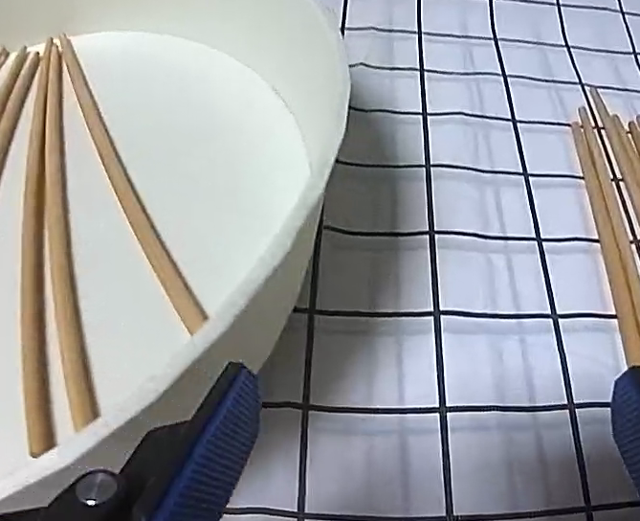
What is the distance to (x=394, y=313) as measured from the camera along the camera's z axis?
0.710ft

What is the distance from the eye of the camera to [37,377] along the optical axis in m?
0.17

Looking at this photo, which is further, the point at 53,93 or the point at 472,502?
the point at 53,93

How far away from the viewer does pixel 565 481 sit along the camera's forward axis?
0.571 feet

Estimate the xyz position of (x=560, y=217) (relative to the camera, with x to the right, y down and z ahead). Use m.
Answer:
(0.105, -0.018, 0.243)

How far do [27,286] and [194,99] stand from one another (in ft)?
0.38

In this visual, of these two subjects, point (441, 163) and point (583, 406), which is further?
point (441, 163)

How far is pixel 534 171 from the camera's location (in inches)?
10.20

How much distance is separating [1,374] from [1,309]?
0.03 m

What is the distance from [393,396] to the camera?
7.78 inches

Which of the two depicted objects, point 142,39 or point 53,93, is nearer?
point 53,93

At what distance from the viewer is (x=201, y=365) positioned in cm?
12.4

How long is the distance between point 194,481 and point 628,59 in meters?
0.35

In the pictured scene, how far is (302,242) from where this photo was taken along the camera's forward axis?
0.509 feet

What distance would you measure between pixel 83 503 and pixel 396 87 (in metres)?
0.27

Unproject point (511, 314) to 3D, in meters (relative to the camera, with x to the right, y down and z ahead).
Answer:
(0.072, 0.021, 0.214)

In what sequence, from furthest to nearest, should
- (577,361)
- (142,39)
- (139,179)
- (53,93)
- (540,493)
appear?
(142,39), (53,93), (139,179), (577,361), (540,493)

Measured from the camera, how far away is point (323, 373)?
204 millimetres

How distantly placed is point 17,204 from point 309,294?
0.13m

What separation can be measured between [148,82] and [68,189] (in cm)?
7.3

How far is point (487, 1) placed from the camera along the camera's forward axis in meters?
0.34

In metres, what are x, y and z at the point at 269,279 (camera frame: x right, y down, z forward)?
(-0.012, 0.004, 0.134)

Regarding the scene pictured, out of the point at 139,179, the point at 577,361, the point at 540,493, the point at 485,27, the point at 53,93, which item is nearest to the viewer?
the point at 540,493
